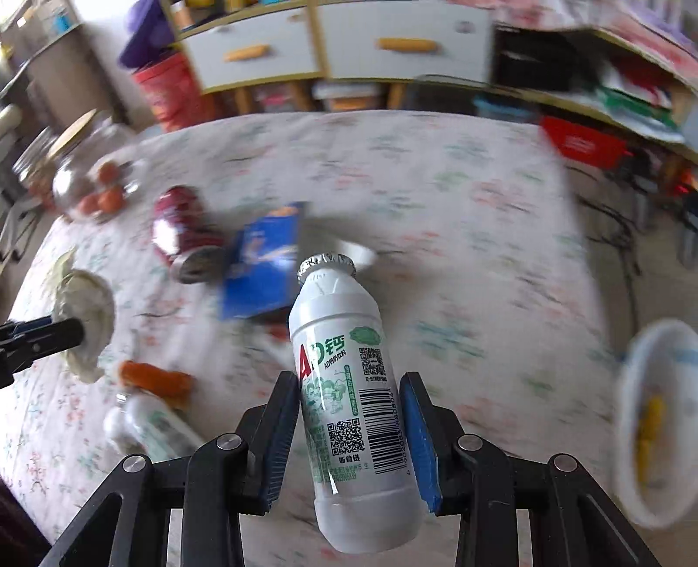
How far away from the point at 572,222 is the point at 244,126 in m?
0.392

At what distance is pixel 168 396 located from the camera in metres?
0.189

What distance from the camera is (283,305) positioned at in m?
0.196

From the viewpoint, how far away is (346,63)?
58.1 centimetres

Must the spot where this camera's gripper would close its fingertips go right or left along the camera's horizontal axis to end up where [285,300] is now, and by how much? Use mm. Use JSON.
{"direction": "left", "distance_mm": 43}

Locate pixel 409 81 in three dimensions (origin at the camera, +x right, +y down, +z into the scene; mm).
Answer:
(143, -504, 584)

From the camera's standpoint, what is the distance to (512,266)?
212 mm

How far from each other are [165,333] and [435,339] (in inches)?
9.27

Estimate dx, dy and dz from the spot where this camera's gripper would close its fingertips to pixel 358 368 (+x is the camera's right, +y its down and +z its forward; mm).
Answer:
(2, -11, -28)

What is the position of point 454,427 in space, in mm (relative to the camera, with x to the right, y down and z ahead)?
(31, 40, 81)

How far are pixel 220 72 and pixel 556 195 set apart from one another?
874 millimetres

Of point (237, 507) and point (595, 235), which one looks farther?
point (595, 235)

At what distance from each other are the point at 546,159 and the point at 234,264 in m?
0.325

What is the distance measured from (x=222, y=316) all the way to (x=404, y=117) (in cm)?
28.1

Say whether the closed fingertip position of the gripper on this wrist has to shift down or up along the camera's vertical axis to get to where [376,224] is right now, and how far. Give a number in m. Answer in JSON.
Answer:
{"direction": "up", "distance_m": 0.093}

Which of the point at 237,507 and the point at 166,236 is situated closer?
the point at 237,507

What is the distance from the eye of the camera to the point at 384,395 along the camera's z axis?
10.0 cm

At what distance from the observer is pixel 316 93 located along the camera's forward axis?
681mm

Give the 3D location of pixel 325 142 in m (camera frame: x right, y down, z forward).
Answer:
(-0.026, -0.164, 0.300)

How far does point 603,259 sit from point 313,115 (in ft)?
2.196

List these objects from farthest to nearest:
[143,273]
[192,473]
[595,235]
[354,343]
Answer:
[595,235] > [143,273] > [354,343] > [192,473]

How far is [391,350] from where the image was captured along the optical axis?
0.653 ft

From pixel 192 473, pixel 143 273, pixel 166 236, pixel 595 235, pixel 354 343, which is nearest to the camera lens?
pixel 192 473

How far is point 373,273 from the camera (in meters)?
0.226

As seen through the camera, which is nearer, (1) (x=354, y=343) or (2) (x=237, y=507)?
(2) (x=237, y=507)

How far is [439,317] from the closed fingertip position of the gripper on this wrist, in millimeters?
100

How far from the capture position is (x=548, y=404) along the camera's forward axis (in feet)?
0.537
